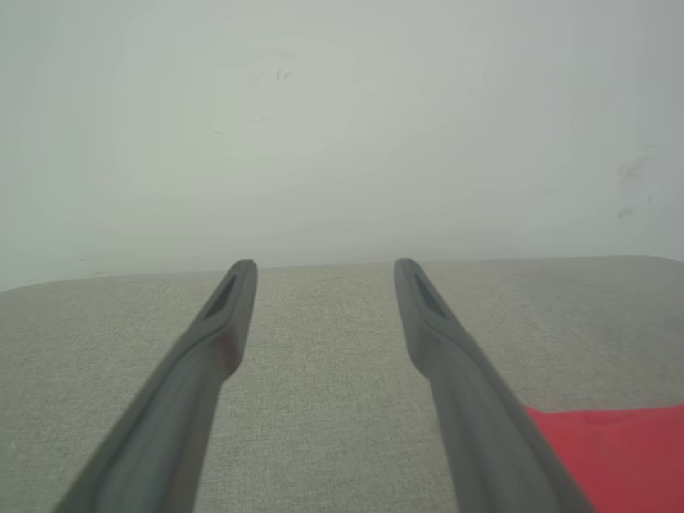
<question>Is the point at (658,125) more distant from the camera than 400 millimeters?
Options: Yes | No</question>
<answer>Yes</answer>
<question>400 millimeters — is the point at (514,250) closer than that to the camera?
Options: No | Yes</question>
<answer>No</answer>
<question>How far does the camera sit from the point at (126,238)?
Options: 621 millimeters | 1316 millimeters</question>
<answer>621 millimeters</answer>
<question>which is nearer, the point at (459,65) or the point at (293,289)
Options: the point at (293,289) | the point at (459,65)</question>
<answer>the point at (293,289)</answer>
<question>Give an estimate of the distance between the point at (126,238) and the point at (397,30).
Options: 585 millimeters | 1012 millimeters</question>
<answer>585 millimeters</answer>
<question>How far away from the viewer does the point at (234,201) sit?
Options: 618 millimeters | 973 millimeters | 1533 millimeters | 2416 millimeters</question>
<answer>618 millimeters</answer>
